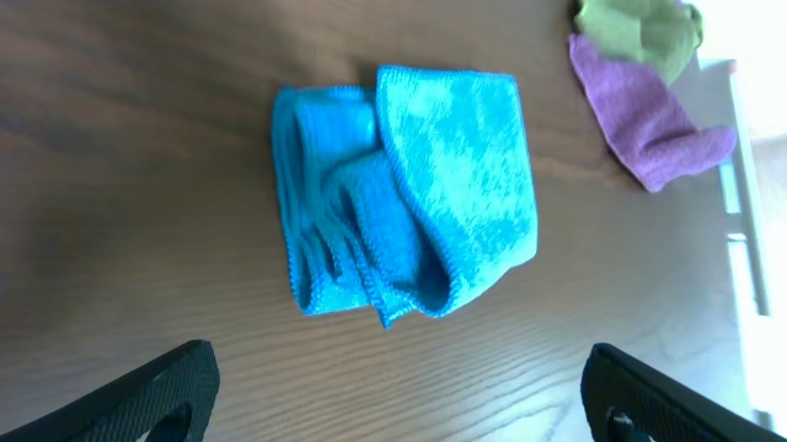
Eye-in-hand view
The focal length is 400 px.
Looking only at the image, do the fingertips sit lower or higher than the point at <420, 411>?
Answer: Higher.
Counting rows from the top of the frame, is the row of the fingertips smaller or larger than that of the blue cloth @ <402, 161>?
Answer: Larger.
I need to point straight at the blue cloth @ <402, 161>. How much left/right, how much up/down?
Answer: Right 0.4 centimeters / up 1.5 centimeters.
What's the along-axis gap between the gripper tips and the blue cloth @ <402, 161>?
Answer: 11.1 centimeters.
